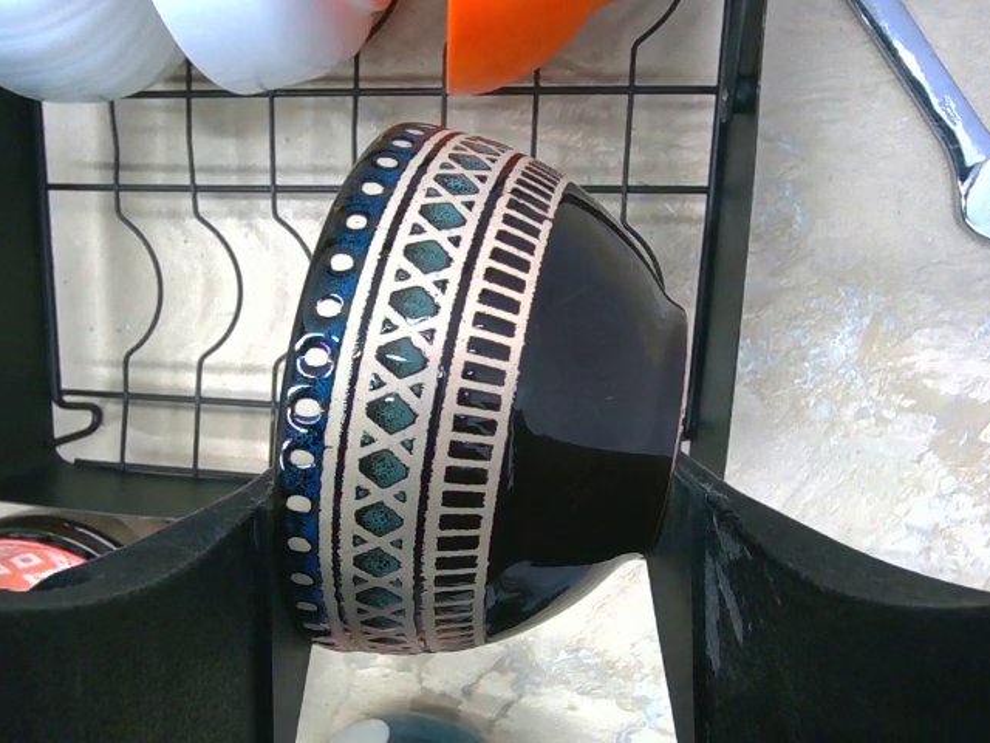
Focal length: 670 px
The patterned bowl at x=478, y=429 has a width of 6.6cm.
